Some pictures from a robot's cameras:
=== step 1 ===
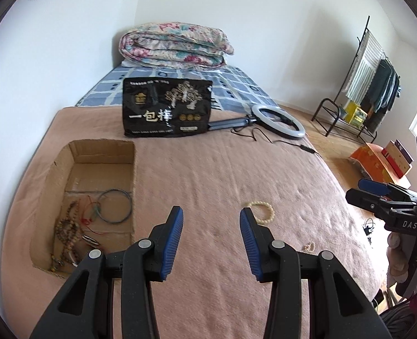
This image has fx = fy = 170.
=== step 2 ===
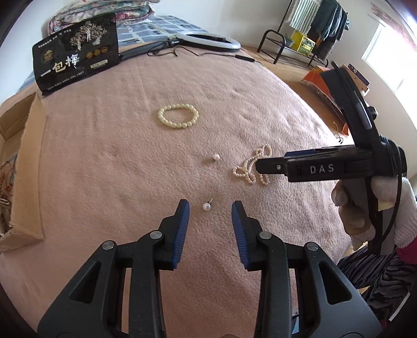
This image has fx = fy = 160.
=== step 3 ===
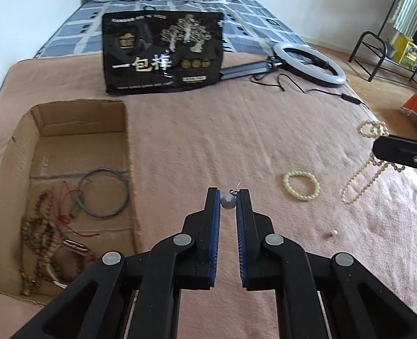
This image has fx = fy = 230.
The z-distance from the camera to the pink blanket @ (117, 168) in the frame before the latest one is 6.9 inches.
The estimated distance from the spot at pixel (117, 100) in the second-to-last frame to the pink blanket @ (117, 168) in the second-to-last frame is 5.6 inches.
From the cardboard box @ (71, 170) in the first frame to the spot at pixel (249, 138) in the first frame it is 19.7 inches.
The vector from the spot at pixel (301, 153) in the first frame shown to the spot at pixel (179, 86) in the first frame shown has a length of 17.8 inches.
